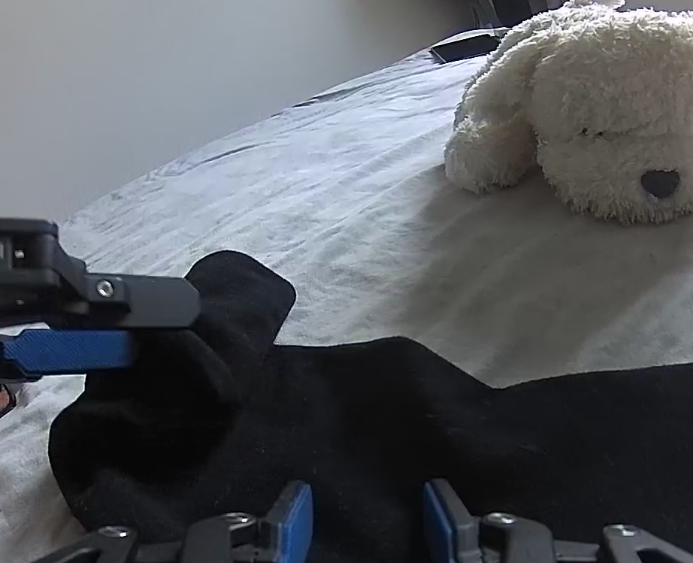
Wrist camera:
At what distance from the camera does the black cloth at x=587, y=448 appear? Round it. Don't use digits. Thirteen centimetres.
Is the toy dog at x=626, y=110 at a shallower depth than point x=567, y=510? No.
Find the real distance, not the image one, between point x=659, y=555 and the toy dog at x=626, y=110. Round it. Don't use digits. Twenty-four centimetres.
Please verify whether the lens is less than 90 centimetres from point x=73, y=110. No.
Find the depth of point x=41, y=35. Round it. Don't use digits. One hundred thirty-three centimetres.
point x=282, y=419 vs point x=31, y=298, which is further away Point x=282, y=419.
Say how far point x=73, y=110 is from the black cloth at x=587, y=448. Round it. Don't use digits. One hundred sixty-five centimetres.
Which is further into the scene, point x=659, y=555 or point x=13, y=185? Point x=13, y=185.
